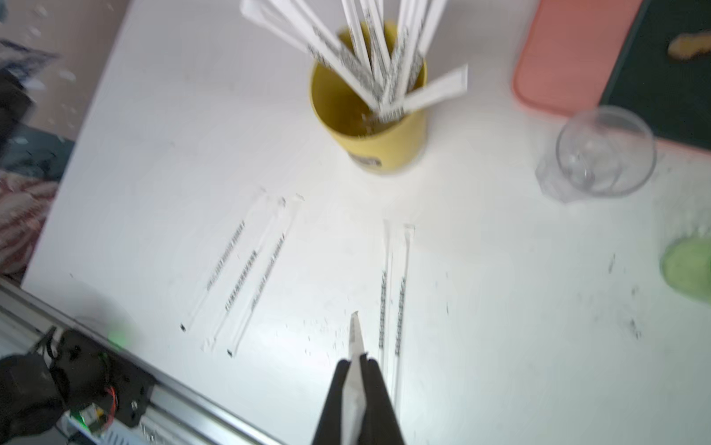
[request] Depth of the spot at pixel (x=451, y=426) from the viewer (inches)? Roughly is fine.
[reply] 15
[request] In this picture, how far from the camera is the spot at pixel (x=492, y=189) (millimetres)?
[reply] 388
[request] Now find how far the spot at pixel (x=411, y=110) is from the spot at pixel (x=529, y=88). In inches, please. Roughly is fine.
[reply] 9
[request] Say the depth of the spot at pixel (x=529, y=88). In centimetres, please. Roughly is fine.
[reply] 39
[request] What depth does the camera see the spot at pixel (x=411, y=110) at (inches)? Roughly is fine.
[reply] 10
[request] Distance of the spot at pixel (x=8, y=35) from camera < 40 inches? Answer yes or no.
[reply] yes
